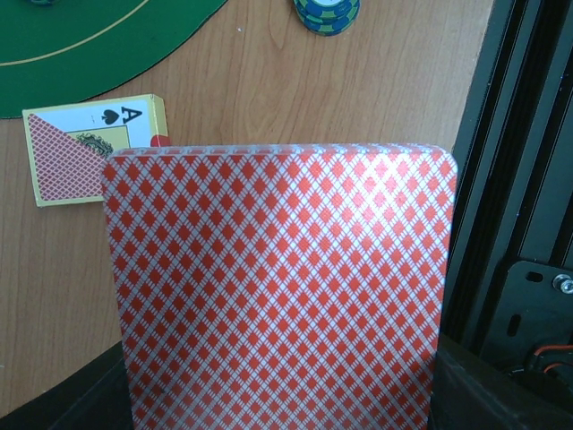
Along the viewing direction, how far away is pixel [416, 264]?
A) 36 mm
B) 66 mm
B
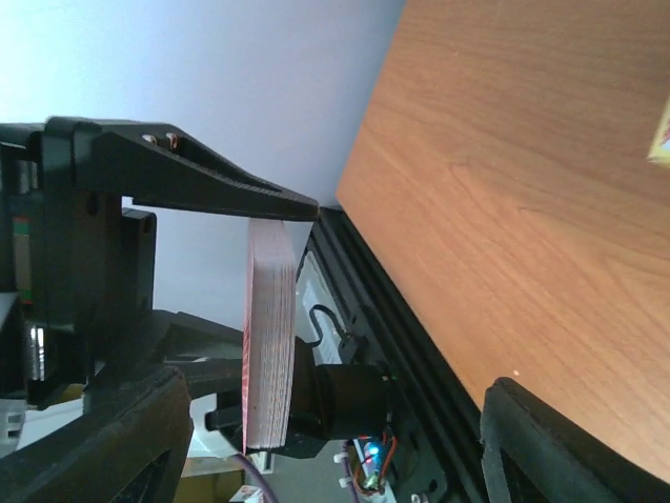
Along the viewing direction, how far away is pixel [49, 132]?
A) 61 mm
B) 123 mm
B
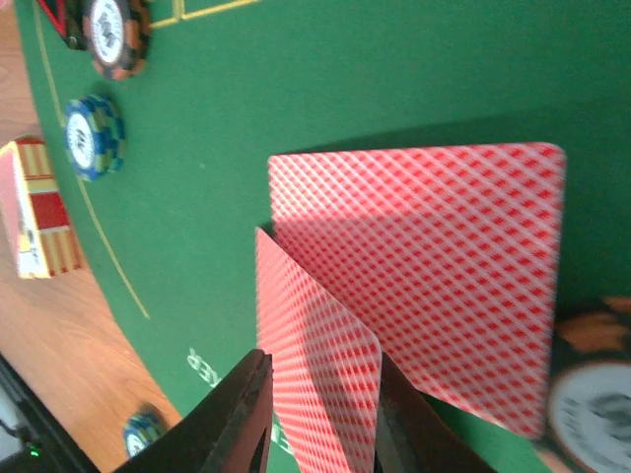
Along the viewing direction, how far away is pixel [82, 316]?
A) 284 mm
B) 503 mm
A
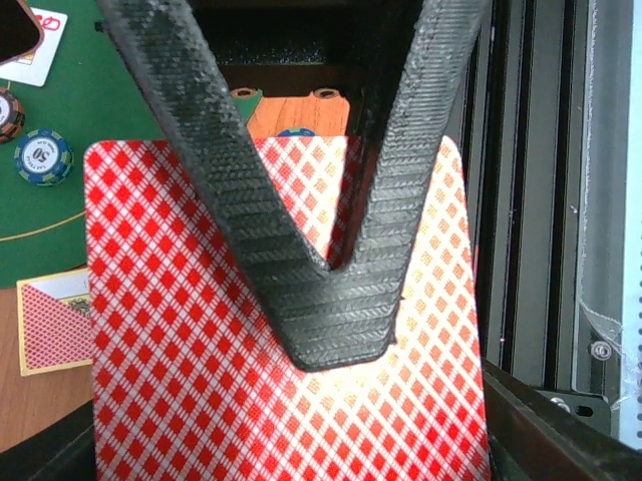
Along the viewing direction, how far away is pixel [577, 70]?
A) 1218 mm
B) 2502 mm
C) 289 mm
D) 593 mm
C
